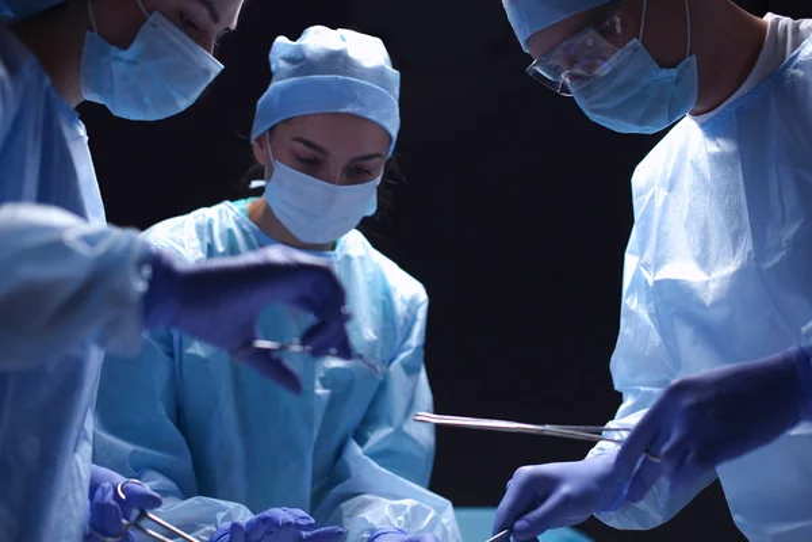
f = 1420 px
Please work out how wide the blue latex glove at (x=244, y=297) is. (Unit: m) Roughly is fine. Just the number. 0.10
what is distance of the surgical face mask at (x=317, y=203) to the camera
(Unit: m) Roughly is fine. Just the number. 1.91
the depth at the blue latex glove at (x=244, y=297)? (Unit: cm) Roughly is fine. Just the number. 133
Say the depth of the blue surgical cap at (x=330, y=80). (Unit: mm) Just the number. 1942
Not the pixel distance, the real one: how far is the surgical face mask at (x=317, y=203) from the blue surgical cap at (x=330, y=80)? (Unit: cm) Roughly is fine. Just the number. 17
